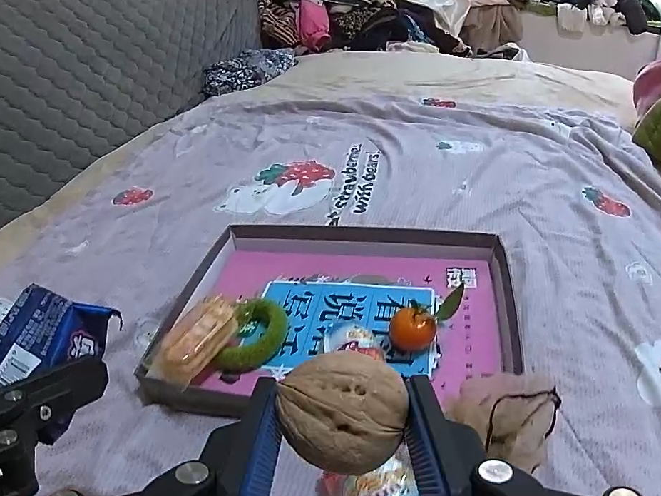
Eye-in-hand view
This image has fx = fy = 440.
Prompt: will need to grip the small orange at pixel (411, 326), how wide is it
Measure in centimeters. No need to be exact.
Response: 4 centimeters

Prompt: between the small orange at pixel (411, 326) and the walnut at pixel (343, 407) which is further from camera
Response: the small orange

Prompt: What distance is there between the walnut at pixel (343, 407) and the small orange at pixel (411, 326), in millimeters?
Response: 253 millimeters

